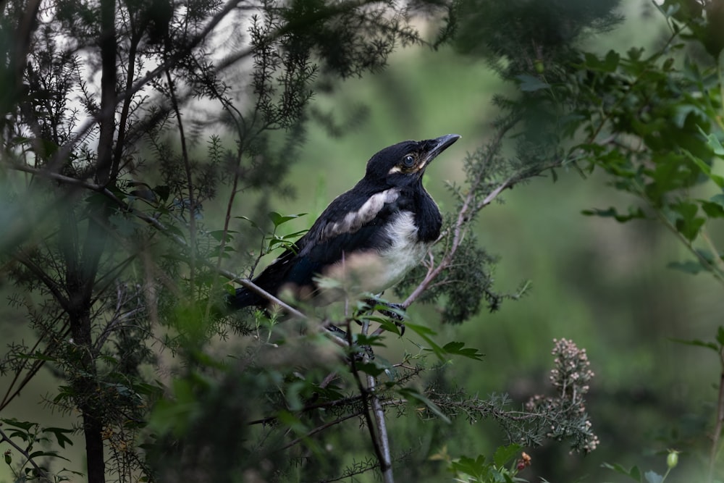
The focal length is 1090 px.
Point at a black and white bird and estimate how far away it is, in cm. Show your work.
Pixel: (362, 229)
Edge pixels: (232, 308), (457, 138)
Apparent span = √((457 − 232)² + (308 − 138)²) = 282 px
Physical span ≈ 22.5 cm
Depth = focal length × physical span ÷ apparent span = 1090 × 22.5 ÷ 282 = 87.0 cm
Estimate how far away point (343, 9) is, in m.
0.64
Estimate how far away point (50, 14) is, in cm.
60.1
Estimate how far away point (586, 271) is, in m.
1.13
